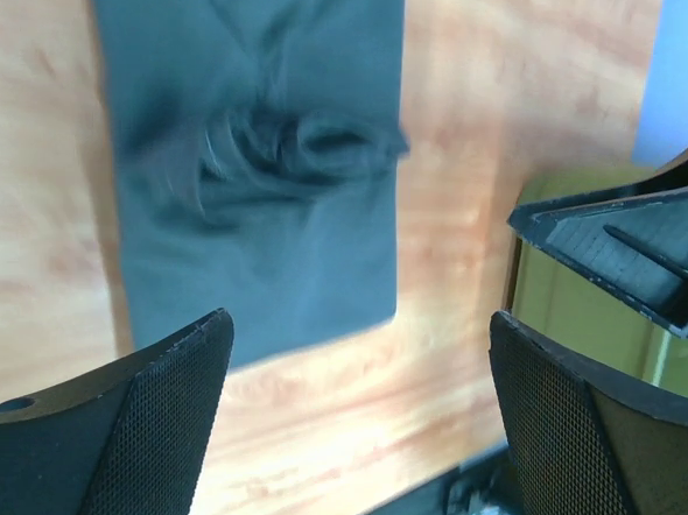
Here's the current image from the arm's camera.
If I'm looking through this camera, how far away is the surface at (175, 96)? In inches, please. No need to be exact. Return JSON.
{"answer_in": 10}
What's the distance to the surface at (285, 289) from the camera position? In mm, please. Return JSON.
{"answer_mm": 313}
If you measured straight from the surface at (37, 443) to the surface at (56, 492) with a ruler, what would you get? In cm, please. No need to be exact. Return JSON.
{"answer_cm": 1}
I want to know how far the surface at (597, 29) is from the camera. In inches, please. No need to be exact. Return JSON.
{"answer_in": 20}
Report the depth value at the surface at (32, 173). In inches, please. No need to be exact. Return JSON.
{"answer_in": 9}
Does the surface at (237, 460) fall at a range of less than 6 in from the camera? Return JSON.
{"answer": false}
